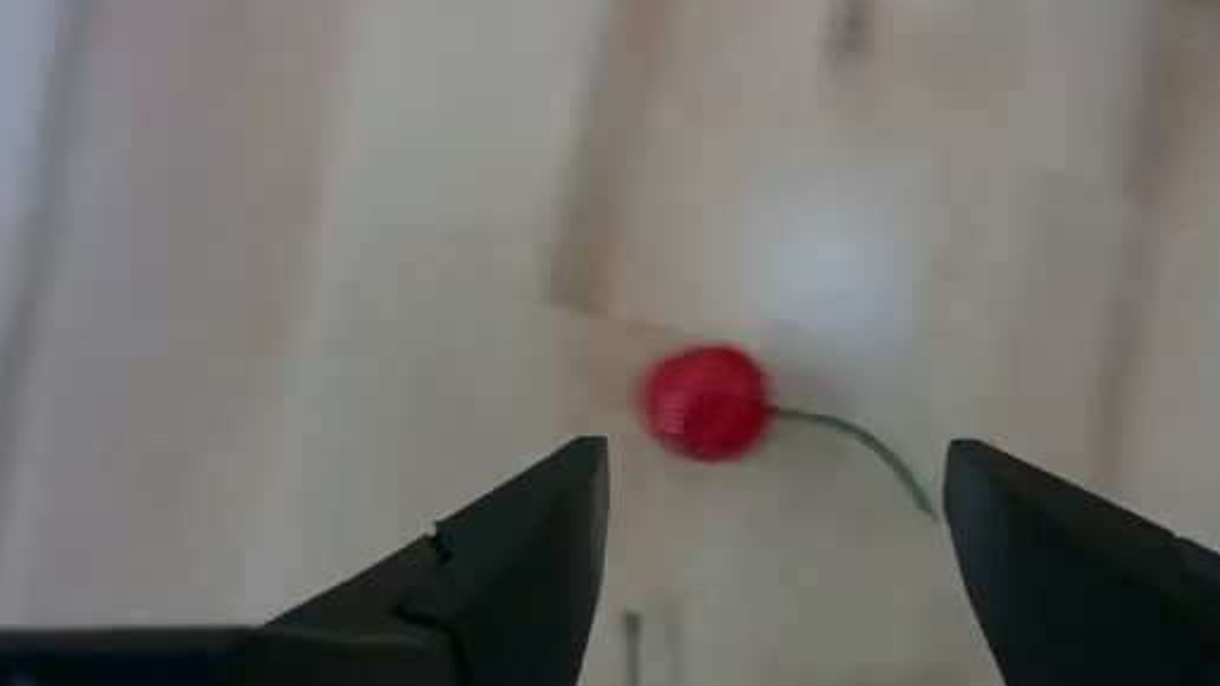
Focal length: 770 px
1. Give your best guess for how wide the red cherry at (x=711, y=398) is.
I'd estimate 2.4 centimeters.
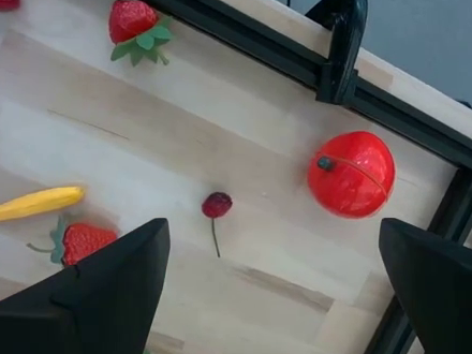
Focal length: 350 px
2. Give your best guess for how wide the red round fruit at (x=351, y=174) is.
I'd estimate 5.8 centimeters.
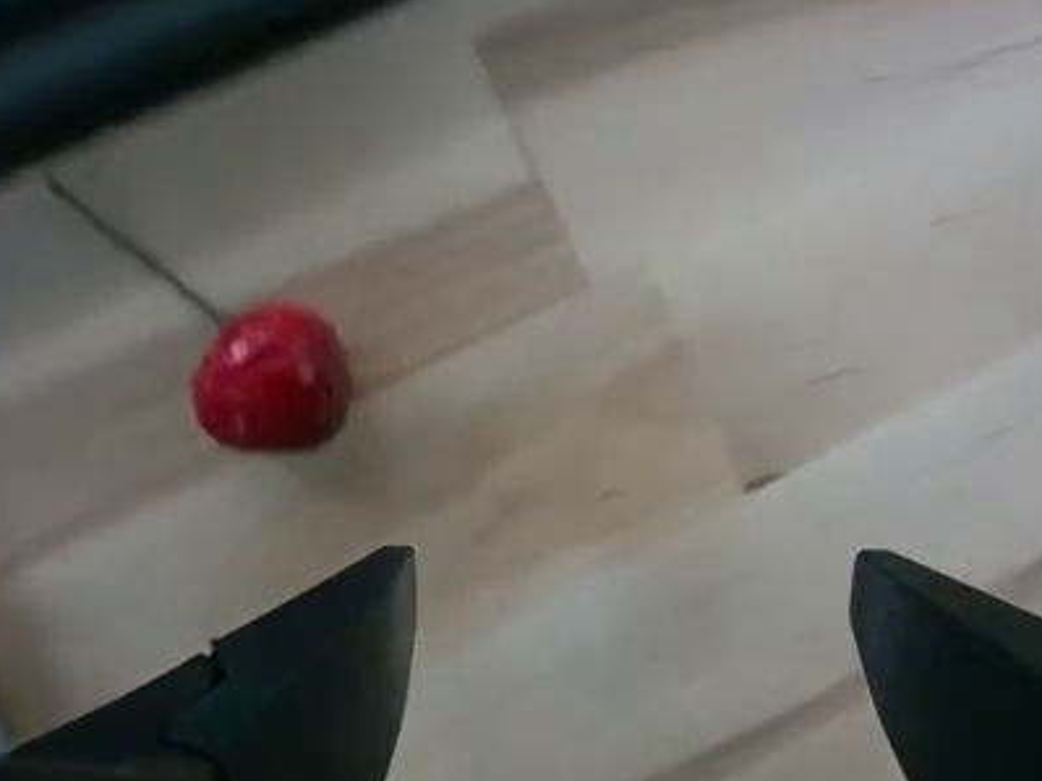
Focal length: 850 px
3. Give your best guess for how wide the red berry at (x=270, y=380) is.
I'd estimate 2.1 centimeters.
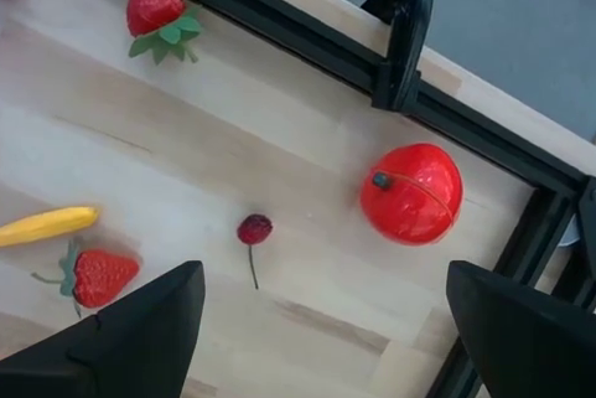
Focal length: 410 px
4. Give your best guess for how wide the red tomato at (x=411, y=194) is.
I'd estimate 5.7 centimeters.
